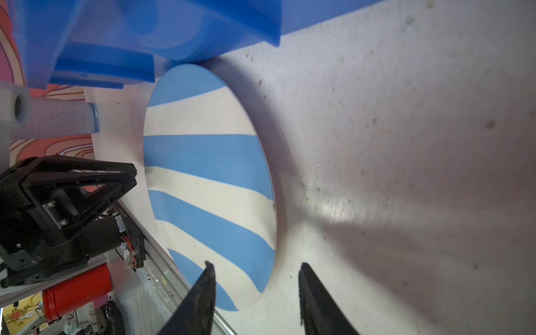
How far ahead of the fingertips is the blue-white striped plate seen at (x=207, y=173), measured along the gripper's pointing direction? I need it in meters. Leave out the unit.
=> 0.074
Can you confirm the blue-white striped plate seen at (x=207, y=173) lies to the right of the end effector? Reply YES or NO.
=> NO.
